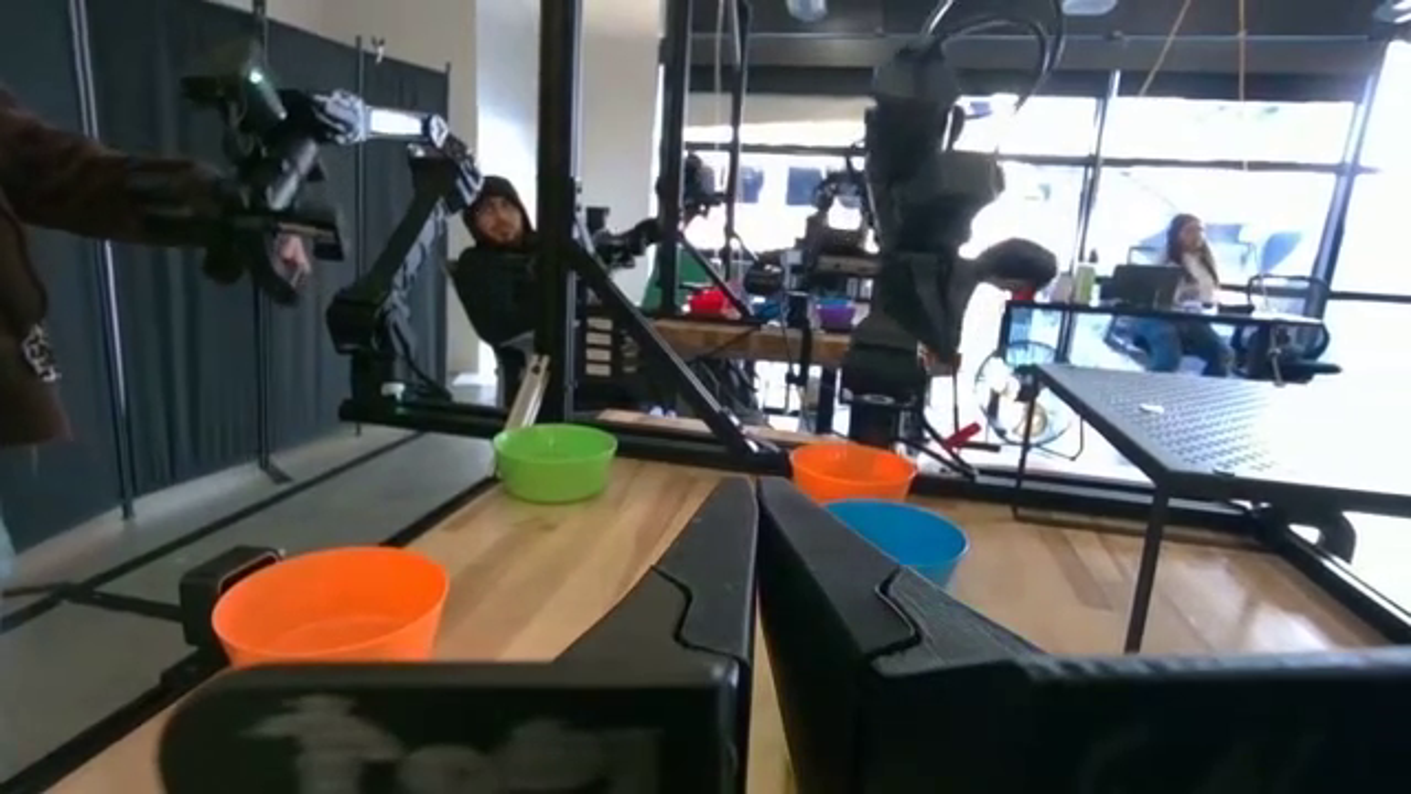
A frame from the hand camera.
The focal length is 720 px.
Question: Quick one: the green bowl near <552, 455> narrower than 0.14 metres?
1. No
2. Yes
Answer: 2. Yes

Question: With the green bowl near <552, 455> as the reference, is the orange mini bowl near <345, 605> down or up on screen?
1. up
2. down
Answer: 2. down

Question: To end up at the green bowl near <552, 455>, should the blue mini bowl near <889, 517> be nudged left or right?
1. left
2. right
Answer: 1. left

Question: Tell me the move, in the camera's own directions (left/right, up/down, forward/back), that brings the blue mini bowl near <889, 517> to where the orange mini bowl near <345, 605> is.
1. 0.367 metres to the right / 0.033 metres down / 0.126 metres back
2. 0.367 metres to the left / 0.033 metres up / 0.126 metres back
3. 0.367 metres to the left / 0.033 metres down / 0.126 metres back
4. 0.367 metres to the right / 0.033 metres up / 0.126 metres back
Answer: 3. 0.367 metres to the left / 0.033 metres down / 0.126 metres back

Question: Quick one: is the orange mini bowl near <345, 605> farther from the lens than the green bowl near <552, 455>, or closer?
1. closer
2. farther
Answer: 1. closer

